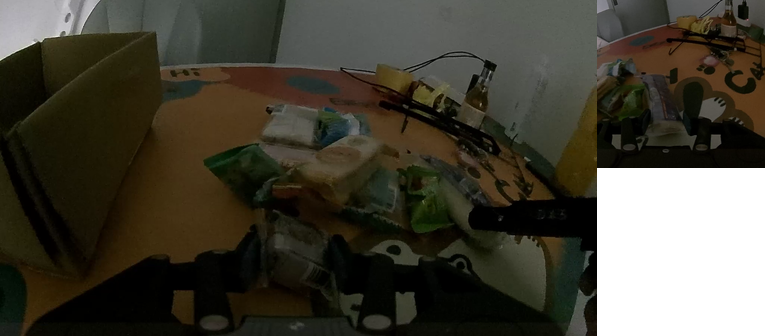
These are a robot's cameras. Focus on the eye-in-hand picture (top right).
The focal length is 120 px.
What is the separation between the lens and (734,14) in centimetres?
61.9

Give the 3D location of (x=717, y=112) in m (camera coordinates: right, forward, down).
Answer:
(0.056, 0.179, 0.043)

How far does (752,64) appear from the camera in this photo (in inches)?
10.05

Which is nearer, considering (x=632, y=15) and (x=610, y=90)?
(x=610, y=90)

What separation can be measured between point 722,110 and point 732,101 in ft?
0.08

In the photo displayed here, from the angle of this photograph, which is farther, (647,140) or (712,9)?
(712,9)

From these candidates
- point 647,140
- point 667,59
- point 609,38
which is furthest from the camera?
point 609,38

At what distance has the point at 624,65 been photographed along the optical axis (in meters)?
0.25

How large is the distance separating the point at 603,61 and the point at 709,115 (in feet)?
1.20

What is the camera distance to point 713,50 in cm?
29.6

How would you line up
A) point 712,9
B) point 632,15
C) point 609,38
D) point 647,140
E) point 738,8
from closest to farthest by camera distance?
point 647,140
point 738,8
point 712,9
point 609,38
point 632,15

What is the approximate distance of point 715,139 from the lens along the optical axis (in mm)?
147

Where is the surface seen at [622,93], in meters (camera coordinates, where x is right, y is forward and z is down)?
(-0.099, 0.196, 0.018)

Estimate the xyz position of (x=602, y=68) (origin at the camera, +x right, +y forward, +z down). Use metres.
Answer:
(-0.193, 0.257, -0.038)

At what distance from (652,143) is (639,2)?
1949mm

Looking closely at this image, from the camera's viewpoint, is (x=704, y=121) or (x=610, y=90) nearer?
(x=704, y=121)

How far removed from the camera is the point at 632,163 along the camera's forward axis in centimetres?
4.3

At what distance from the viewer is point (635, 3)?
146.7cm

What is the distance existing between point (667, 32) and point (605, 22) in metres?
0.80

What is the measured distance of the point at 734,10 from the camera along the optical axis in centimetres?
61.8

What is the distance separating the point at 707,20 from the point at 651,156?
15.57 inches

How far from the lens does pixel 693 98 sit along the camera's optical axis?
20.3 centimetres

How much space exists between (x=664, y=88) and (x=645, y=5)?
6.271ft
